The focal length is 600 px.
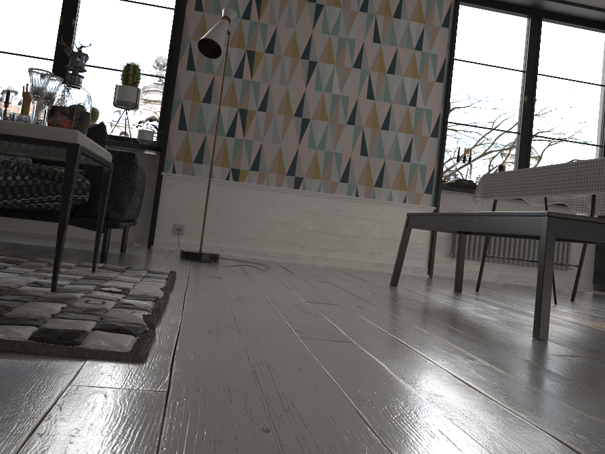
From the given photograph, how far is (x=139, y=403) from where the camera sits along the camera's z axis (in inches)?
37.5

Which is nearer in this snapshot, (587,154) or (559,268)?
(559,268)

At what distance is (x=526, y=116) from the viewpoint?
547cm

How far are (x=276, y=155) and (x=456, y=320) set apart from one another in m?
2.79

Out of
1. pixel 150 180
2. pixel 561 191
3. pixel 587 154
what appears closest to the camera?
pixel 561 191

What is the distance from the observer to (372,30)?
5.00 m

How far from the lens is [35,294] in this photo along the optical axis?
5.64ft

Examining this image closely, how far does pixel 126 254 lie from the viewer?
376 centimetres

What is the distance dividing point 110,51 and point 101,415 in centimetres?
3656

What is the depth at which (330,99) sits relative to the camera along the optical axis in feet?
16.2

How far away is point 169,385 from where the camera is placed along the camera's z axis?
3.67ft

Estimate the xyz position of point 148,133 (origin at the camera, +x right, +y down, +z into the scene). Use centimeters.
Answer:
(-120, -73, 468)

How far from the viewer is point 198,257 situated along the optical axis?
3.88m

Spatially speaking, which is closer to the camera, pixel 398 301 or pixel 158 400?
pixel 158 400

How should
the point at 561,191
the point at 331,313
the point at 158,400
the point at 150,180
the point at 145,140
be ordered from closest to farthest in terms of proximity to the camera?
the point at 158,400, the point at 331,313, the point at 561,191, the point at 145,140, the point at 150,180

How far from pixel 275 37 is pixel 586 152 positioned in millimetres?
39747

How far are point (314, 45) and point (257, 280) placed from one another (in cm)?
256

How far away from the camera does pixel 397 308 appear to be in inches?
101

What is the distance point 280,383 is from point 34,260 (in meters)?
1.88

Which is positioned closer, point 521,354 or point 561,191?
point 521,354

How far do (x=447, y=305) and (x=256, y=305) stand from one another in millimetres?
1164

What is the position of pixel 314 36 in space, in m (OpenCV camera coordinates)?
(0.10, -1.60, 4.92)

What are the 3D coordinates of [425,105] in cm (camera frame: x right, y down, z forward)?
(106, -105, 509)
